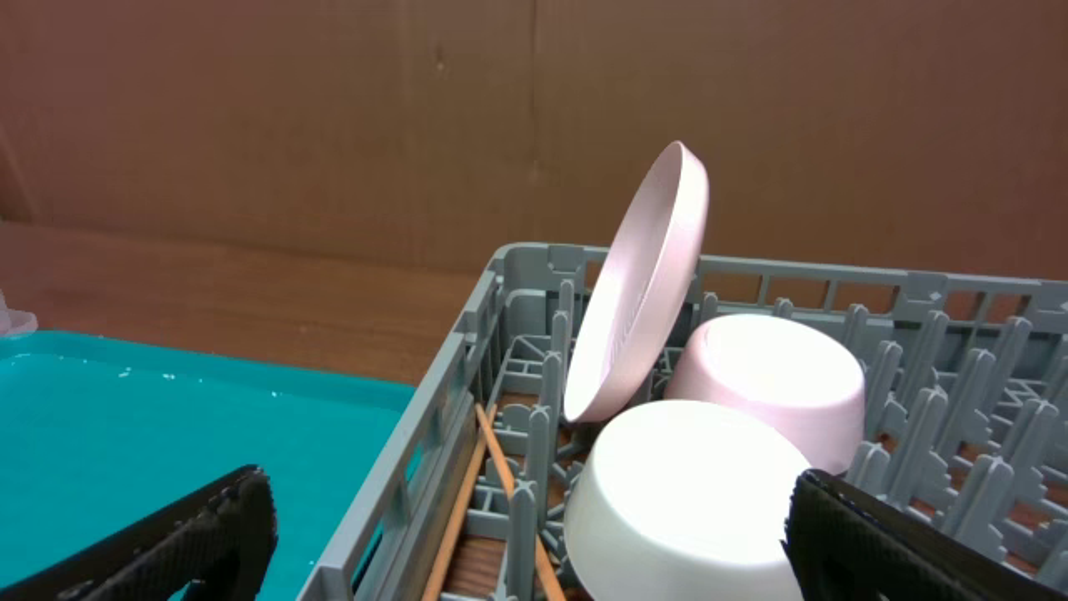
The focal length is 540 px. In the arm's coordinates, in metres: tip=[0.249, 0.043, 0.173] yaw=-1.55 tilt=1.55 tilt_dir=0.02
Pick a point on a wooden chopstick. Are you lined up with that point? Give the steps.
Wooden chopstick: pixel (439, 575)
Going straight down, the gripper lands: below the image
Gap right in the image ≈ -0.039 m
Gap up in the image ≈ 0.105 m
Image right, in the arm's axes = (cos(yaw), sin(yaw)) = (cos(-1.55), sin(-1.55)) = (0.021, -1.000)
Image up, in the arm's axes = (-sin(yaw), cos(yaw)) = (1.000, 0.021)
Move = gap right * image right + gap up * image up = -0.039 * (0.021, -1.000) + 0.105 * (1.000, 0.021) = (0.104, 0.041) m
New position = tip + move = (0.249, 0.043) + (0.104, 0.041) = (0.353, 0.084) m
Length of the move = sqrt(0.104^2 + 0.041^2) = 0.112 m
Lined up (within 0.02 m)? 0.112 >= 0.02, so no
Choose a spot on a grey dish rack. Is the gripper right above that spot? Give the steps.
Grey dish rack: pixel (965, 369)
Going straight down, the gripper lands: below the image
Gap right in the image ≈ 0.315 m
Gap up in the image ≈ 0.253 m
Image right, in the arm's axes = (cos(yaw), sin(yaw)) = (cos(-1.55), sin(-1.55)) = (0.021, -1.000)
Image up, in the arm's axes = (-sin(yaw), cos(yaw)) = (1.000, 0.021)
Move = gap right * image right + gap up * image up = 0.315 * (0.021, -1.000) + 0.253 * (1.000, 0.021) = (0.260, -0.310) m
New position = tip + move = (0.249, 0.043) + (0.260, -0.310) = (0.509, -0.267) m
Length of the move = sqrt(0.260^2 + (-0.310)^2) = 0.405 m
Lined up (within 0.02 m)? 0.405 >= 0.02, so no
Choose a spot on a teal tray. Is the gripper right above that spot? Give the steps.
Teal tray: pixel (136, 418)
Going straight down, the gripper lands: below the image
Gap right in the image ≈ -0.282 m
Gap up in the image ≈ 0.243 m
Image right, in the arm's axes = (cos(yaw), sin(yaw)) = (cos(-1.55), sin(-1.55)) = (0.021, -1.000)
Image up, in the arm's axes = (-sin(yaw), cos(yaw)) = (1.000, 0.021)
Move = gap right * image right + gap up * image up = -0.282 * (0.021, -1.000) + 0.243 * (1.000, 0.021) = (0.237, 0.287) m
New position = tip + move = (0.249, 0.043) + (0.237, 0.287) = (0.486, 0.330) m
Length of the move = sqrt(0.237^2 + 0.287^2) = 0.372 m
Lined up (within 0.02 m)? 0.372 >= 0.02, so no
